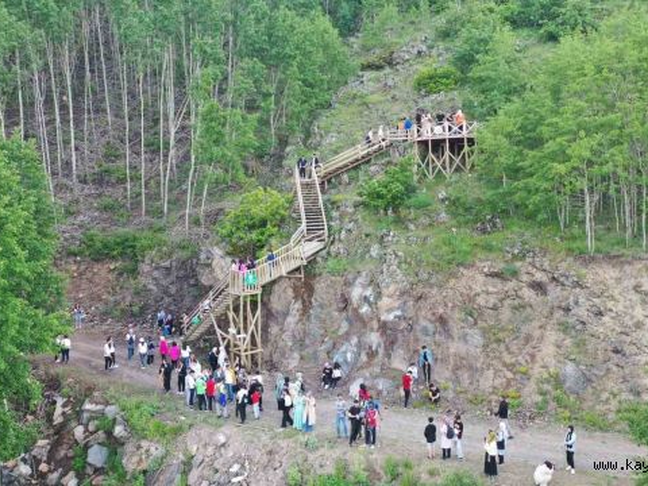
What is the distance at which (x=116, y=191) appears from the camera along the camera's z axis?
1849 inches

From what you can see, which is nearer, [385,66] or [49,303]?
[49,303]

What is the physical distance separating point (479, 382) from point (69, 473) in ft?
46.5

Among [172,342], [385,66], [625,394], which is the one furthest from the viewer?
[385,66]

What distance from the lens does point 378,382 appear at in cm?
2975

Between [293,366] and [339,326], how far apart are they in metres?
2.35

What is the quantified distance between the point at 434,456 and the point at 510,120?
48.0 ft

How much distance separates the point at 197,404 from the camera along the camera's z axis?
94.0 feet

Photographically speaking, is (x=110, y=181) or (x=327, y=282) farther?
(x=110, y=181)

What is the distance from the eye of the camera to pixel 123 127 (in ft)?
169

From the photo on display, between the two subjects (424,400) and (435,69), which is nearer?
(424,400)

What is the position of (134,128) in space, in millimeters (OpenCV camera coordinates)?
(-11411, -6870, 51083)

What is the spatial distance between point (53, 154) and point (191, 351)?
2034cm

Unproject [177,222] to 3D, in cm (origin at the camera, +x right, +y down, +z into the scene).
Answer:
(-748, -107, 4328)

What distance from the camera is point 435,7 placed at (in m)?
61.4

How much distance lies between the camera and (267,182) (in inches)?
1741

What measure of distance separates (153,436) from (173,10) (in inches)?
1056

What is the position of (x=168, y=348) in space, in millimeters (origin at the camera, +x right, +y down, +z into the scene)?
(-5862, 3990, 31879)

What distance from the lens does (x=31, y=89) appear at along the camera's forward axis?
52927 millimetres

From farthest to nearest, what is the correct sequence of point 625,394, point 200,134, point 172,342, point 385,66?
point 385,66 > point 200,134 > point 172,342 > point 625,394

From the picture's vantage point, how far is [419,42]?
179ft

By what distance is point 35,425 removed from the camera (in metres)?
29.7

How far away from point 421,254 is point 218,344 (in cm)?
979
